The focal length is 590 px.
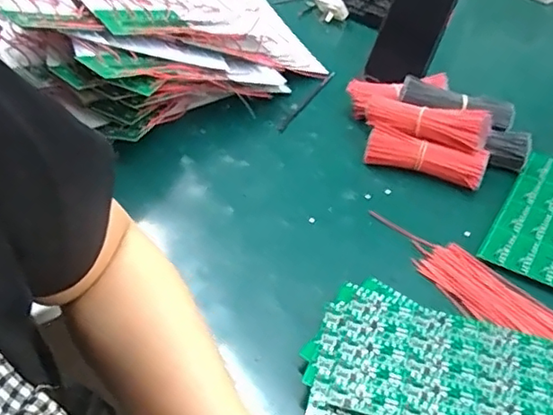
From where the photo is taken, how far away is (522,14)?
3.197ft

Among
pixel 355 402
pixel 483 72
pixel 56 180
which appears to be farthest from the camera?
pixel 483 72

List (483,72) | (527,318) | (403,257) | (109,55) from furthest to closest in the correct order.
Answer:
(483,72) → (109,55) → (403,257) → (527,318)

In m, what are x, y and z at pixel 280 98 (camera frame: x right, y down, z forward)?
(0.005, -0.132, 0.706)

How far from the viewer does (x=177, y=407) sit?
1.026 ft

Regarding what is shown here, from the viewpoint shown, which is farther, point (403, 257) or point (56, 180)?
point (403, 257)

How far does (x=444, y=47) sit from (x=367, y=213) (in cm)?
66.7

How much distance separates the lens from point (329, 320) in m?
0.442

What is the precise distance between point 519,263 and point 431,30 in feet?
1.864

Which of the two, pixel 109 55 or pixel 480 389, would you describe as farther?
pixel 109 55

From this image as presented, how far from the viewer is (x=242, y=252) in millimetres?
528

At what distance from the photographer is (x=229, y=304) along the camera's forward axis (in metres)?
0.487

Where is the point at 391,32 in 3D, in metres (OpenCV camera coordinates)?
(0.202, -0.307, 1.030)

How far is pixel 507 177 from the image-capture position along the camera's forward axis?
61.7cm

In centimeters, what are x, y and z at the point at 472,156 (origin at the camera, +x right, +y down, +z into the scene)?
(19.4, -5.1, 58.3)

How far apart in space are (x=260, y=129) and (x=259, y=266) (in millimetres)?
203

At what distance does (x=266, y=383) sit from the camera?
0.423 m

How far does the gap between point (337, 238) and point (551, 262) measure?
0.188 metres

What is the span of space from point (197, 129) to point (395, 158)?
0.216m

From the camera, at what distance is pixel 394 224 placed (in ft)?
1.811

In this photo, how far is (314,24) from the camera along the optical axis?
2.913ft

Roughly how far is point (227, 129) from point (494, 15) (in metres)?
0.610

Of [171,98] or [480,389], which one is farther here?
[171,98]
